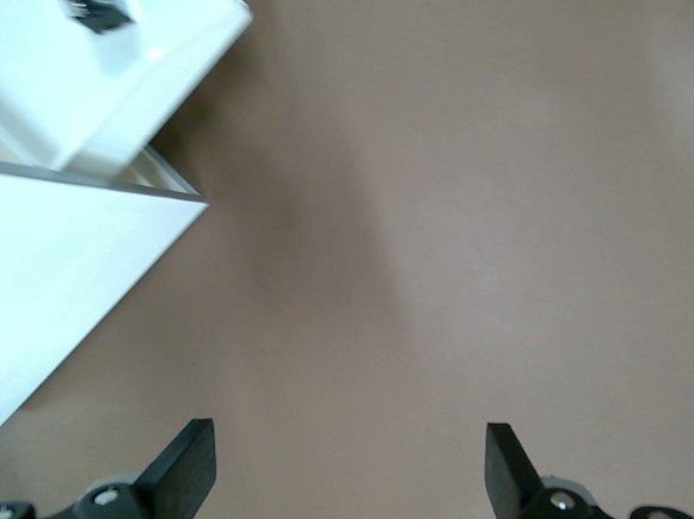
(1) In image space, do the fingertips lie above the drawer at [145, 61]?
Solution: No.
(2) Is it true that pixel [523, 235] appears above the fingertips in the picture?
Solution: Yes.
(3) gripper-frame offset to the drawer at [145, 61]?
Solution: Measured from the fingertips in the gripper's own frame, the drawer at [145, 61] lies 0.161 meters left, 0.187 meters up and 0.192 meters forward.
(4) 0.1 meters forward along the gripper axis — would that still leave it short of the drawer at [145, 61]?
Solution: Yes
